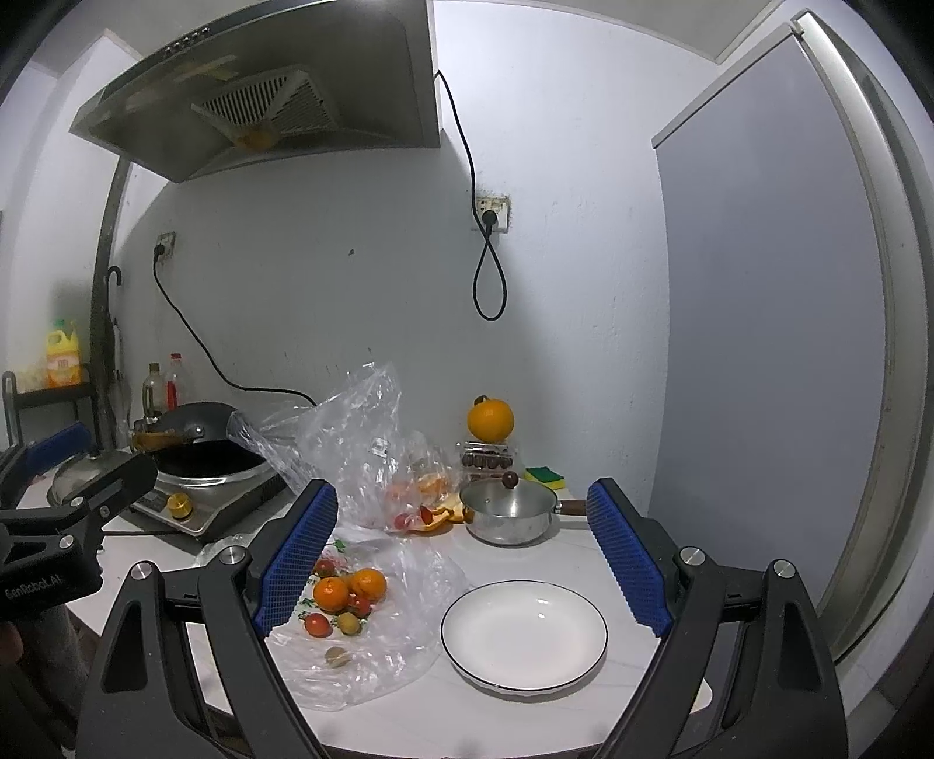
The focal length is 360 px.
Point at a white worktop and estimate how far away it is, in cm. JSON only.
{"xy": [584, 555], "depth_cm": 49.7}
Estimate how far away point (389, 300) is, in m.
0.816
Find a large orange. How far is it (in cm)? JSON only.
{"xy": [491, 421], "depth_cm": 70.9}
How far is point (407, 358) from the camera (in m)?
0.829
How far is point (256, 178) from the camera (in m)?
0.780
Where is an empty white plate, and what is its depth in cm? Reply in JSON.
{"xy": [524, 634], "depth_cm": 32.7}
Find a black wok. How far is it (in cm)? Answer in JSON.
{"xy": [199, 456], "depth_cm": 53.0}
